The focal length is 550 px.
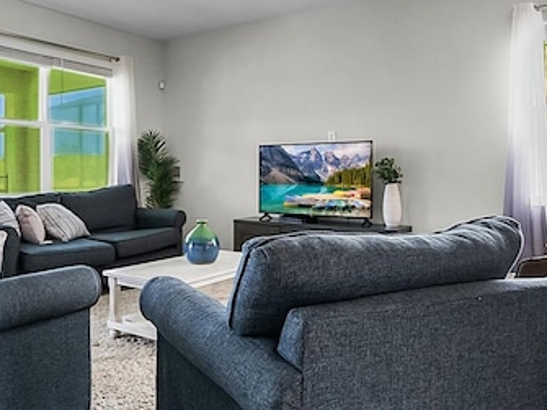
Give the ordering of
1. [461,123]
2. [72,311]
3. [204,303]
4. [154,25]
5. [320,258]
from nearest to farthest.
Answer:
[320,258] → [204,303] → [72,311] → [461,123] → [154,25]

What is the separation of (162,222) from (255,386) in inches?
169

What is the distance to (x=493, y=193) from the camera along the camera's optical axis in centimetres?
455

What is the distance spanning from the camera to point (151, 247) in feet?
15.9

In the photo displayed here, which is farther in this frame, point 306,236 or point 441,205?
point 441,205

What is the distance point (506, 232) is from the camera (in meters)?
1.56

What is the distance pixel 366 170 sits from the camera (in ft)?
16.1

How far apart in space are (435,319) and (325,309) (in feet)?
0.90

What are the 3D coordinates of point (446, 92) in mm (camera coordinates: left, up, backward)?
(-1434, 951, -4706)

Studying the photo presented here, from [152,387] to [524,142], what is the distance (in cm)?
332

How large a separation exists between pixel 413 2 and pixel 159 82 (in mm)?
3043

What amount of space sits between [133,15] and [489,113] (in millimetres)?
3421

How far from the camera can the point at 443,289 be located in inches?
52.1

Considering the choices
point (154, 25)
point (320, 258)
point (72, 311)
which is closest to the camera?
point (320, 258)

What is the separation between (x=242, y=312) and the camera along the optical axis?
1.25 meters

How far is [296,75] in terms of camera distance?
547 centimetres

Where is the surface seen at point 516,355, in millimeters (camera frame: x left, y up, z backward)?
(-572, -354, -1388)

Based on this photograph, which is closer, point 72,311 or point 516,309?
point 516,309

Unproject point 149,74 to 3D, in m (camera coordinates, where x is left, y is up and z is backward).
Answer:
(1.46, 1.54, -6.26)

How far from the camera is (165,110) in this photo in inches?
255

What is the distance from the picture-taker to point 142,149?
612cm

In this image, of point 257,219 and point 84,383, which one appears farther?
point 257,219

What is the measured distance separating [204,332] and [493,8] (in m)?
4.09
